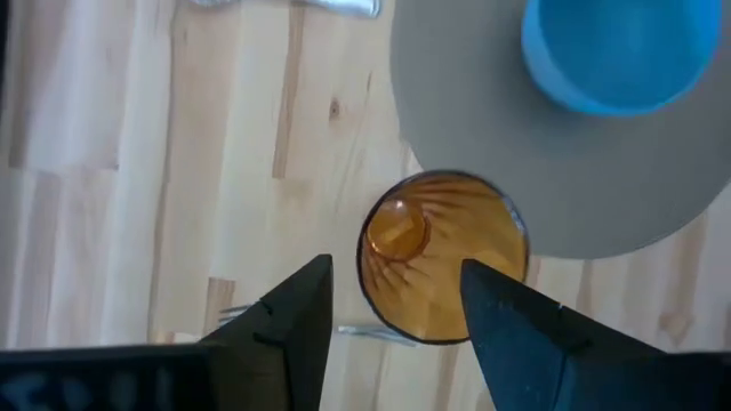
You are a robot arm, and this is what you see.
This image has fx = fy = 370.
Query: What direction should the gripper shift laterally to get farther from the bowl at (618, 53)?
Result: Left
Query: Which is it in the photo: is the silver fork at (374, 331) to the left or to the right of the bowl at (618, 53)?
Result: Left
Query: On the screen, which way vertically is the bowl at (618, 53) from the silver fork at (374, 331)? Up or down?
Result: Up
